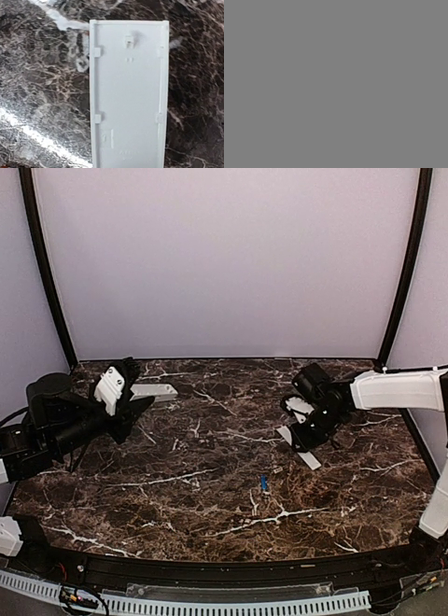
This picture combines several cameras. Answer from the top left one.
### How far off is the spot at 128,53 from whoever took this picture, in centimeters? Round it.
About 8 centimeters.

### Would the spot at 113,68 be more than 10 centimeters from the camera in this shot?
No

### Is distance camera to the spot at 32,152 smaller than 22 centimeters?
Yes

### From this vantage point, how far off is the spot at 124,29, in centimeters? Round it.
The camera is 8 centimeters from the spot at 124,29.

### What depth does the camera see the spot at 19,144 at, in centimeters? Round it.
13 centimeters or so.

